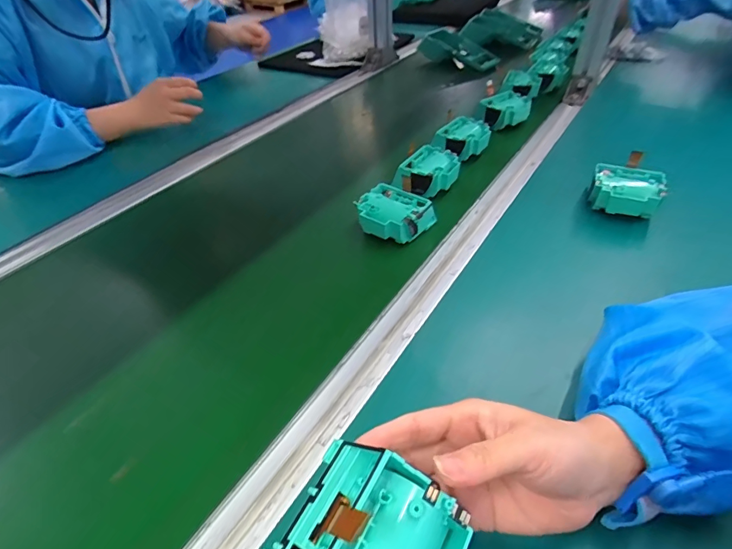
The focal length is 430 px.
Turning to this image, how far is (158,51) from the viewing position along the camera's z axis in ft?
2.92

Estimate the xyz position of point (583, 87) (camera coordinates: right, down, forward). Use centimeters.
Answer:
(39.2, -33.7, 76.3)

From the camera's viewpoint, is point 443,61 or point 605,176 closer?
point 605,176

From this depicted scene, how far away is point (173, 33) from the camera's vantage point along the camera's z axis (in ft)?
3.11

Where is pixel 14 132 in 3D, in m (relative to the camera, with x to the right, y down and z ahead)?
(-0.531, -0.215, 0.639)

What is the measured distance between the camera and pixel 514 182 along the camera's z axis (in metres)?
0.59

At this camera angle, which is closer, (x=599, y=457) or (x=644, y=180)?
(x=599, y=457)

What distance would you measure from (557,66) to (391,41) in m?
0.40

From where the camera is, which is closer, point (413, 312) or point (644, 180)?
point (413, 312)

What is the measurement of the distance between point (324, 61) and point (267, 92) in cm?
15.9

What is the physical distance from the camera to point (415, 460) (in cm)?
24.6

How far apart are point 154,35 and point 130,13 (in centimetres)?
6.1

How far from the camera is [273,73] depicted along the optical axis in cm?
103.0

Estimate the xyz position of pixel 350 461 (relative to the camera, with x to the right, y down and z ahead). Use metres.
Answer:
(-0.008, 0.093, 0.213)

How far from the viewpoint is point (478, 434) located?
0.24 meters

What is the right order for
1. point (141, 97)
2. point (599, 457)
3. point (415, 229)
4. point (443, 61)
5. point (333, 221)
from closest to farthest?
point (599, 457) → point (415, 229) → point (141, 97) → point (333, 221) → point (443, 61)

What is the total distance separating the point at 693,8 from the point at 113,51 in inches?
43.16

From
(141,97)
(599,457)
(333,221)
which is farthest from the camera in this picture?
(333,221)

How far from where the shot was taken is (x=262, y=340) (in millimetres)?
884

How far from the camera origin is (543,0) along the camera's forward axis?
1.59 m

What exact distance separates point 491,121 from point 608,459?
0.60m

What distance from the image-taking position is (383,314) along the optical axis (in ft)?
1.38

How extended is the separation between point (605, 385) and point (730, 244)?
778mm
